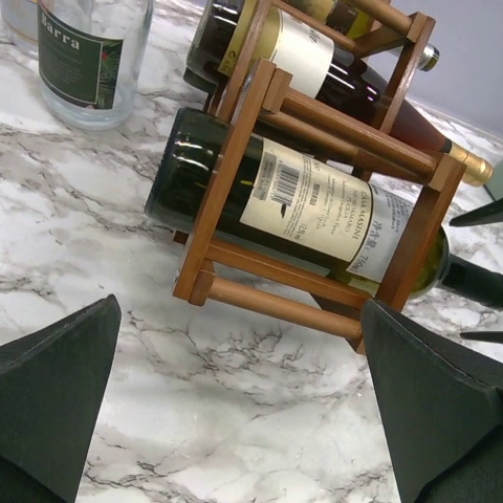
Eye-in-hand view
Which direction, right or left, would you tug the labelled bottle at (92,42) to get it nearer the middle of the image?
right
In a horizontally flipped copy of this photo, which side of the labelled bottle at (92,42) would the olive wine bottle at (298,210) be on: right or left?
left
